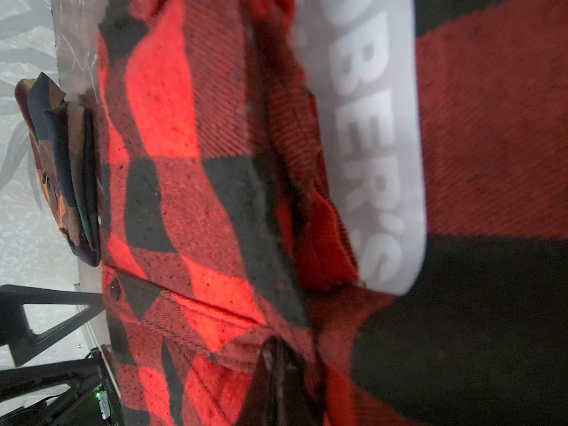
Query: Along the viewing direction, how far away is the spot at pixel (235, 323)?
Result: About 0.092 m from the camera.
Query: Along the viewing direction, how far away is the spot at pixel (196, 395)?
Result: About 0.112 m from the camera.
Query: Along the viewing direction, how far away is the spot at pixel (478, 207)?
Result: About 0.058 m from the camera.
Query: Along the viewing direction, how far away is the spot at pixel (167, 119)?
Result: About 0.075 m from the camera.
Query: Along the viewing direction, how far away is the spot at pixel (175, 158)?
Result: About 0.078 m from the camera.
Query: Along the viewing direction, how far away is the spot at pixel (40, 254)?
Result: About 0.506 m from the camera.
